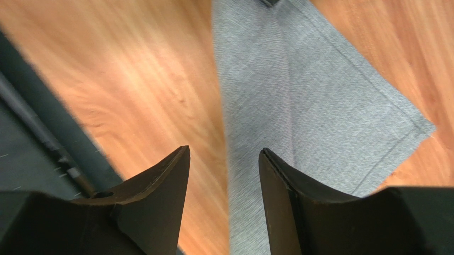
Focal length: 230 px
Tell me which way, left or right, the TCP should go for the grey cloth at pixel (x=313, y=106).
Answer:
Right
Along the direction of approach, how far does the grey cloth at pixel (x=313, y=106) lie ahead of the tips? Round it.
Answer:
~0.05 metres
